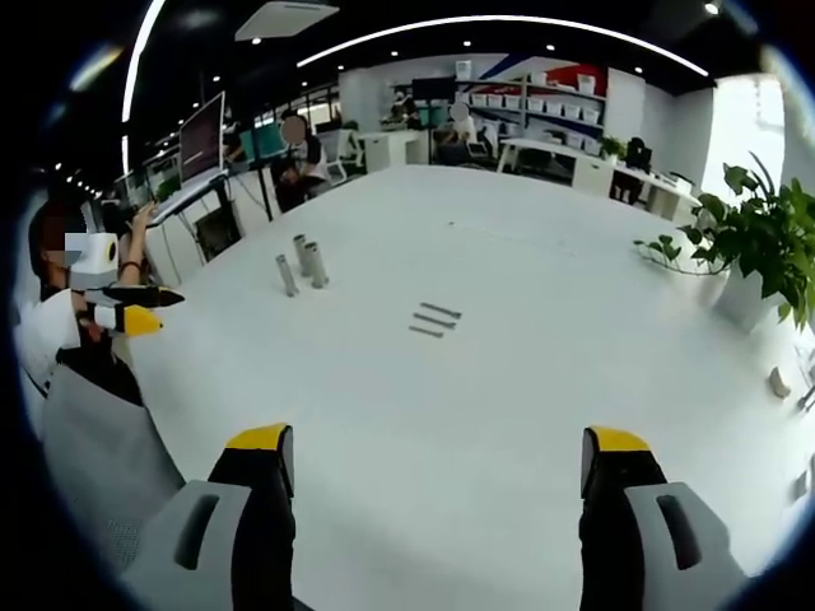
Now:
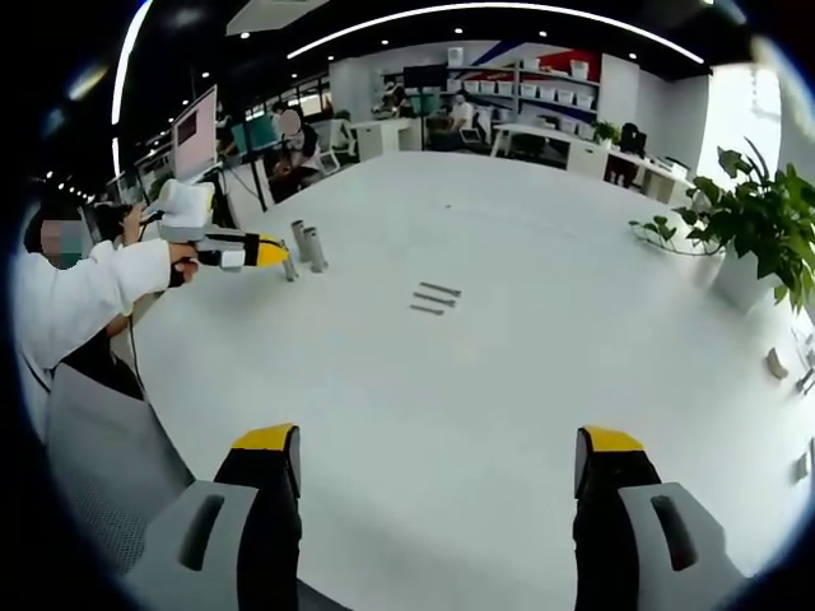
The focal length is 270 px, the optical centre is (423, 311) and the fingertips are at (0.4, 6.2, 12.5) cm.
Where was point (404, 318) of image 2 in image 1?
[404, 339]
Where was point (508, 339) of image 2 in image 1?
[508, 361]
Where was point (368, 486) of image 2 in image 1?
[363, 497]
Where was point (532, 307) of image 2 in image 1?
[534, 329]
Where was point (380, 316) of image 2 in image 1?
[379, 335]
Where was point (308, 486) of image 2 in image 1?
[304, 491]
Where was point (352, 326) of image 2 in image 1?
[351, 345]
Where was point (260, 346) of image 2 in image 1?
[259, 360]
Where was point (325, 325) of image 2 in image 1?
[324, 342]
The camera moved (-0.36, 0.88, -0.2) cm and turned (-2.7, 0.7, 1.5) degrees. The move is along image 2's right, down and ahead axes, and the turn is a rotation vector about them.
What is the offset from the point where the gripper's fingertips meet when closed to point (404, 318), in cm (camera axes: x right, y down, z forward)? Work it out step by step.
Same point in image 1: (404, 339)
Lens distortion: small
Without the rotation = (404, 339) rotated by (2.7, -0.7, -1.5) degrees = (401, 327)
Parallax in y = 327 - 318 = 9 px, too small to triangulate
Depth by eye ≈ 29.5 cm
Right of the camera = (x - centre x) × depth / focal length = (404 - 423) × 29.5 / 270 = -2.1 cm
Down from the camera = (y - centre y) × depth / focal length = (318 - 311) × 29.5 / 270 = 0.8 cm
Offset = (right, down, depth) - fingertips = (-2.1, 0.8, 29.5) - (0.4, 6.2, 12.5) = (-2.5, -5.4, 17.0) cm
Between the fingers? no
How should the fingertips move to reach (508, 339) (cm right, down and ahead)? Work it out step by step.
Same point in image 1: (508, 361)
Lens distortion: small
Without the rotation = (508, 361) rotated by (2.7, -0.7, -1.5) degrees = (505, 346)
Parallax in y = 346 - 339 = 7 px, too small to triangulate
Depth by eye ≈ 26.7 cm
Right of the camera ≈ 8.7 cm
Down from the camera ≈ 2.9 cm
Offset = (right, down, depth) - fingertips = (8.7, 2.9, 26.7) - (0.4, 6.2, 12.5) = (8.3, -3.3, 14.2) cm
Between the fingers? no
